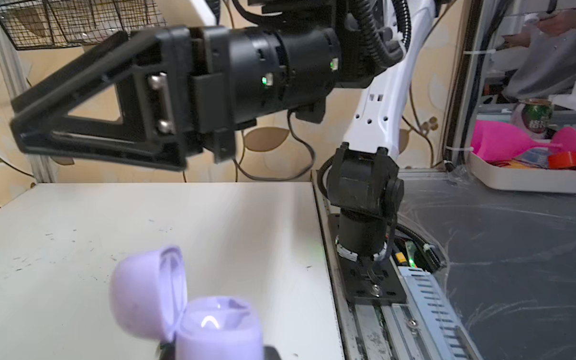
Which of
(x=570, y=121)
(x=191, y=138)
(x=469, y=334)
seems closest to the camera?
(x=191, y=138)

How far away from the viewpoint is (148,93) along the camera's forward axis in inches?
5.69

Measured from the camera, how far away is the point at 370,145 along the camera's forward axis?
0.423 m

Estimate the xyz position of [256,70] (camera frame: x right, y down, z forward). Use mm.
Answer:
(-20, -60, 190)

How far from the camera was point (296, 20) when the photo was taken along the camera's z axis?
0.221m

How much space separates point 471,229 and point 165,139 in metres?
0.552

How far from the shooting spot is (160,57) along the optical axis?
5.43 inches

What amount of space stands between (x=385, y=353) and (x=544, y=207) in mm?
443

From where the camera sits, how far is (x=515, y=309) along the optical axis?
42.7 centimetres

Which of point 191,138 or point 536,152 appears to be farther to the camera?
point 536,152

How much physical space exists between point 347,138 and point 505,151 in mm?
490

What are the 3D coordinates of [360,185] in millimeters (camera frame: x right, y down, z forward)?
(81, 7, 412)

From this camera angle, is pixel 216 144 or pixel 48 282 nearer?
pixel 216 144

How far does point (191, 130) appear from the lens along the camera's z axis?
158mm

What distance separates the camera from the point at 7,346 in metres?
0.320

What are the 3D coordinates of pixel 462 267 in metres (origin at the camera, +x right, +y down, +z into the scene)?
(0.226, 0.111, 0.489)

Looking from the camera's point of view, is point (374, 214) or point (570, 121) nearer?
point (374, 214)

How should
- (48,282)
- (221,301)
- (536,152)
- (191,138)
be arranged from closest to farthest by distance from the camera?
(221,301), (191,138), (48,282), (536,152)

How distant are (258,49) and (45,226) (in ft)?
1.984

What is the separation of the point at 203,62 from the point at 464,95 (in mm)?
696

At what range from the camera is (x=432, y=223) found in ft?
1.937

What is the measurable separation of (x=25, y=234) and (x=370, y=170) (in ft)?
2.008

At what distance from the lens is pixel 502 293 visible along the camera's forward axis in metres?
0.449
